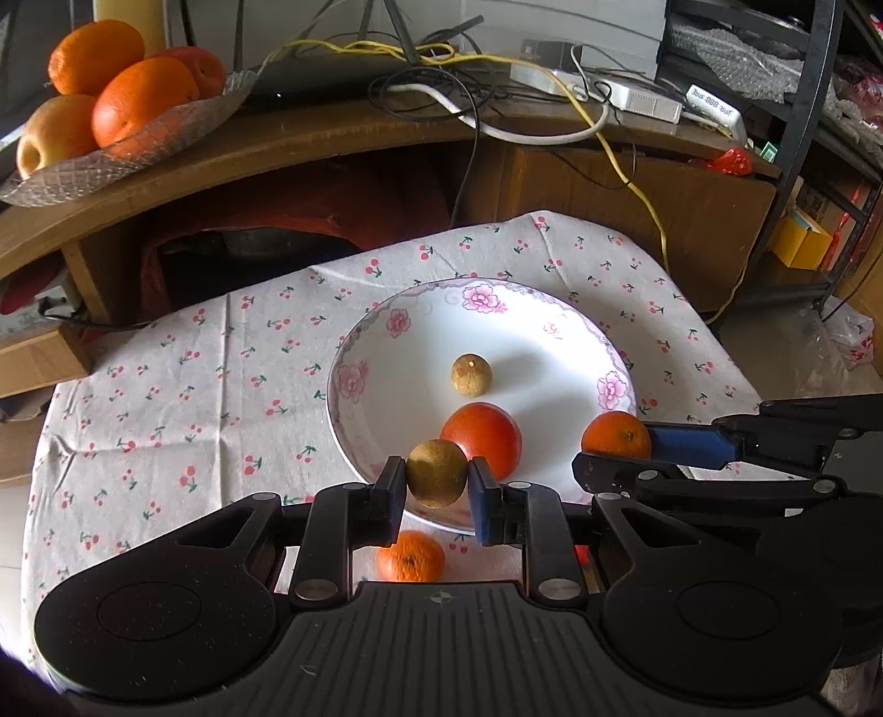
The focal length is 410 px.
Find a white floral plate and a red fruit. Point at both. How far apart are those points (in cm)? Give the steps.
White floral plate: at (559, 372), depth ≈ 27.5 cm
Red fruit: at (483, 429), depth ≈ 20.7 cm
Offset in the image plane ≈ 6.7 cm
Depth offset = 27.5 - 20.7 = 6.8 cm
Straight-line distance = sqrt(offset in the image plane^2 + depth offset^2) = sqrt(6.7^2 + 6.8^2) = 9.5 cm
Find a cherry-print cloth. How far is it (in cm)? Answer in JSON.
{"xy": [197, 412], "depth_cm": 25.4}
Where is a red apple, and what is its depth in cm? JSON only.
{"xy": [209, 73], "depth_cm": 24.4}
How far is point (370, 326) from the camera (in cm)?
26.9
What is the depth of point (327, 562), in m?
0.07
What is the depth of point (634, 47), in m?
0.52
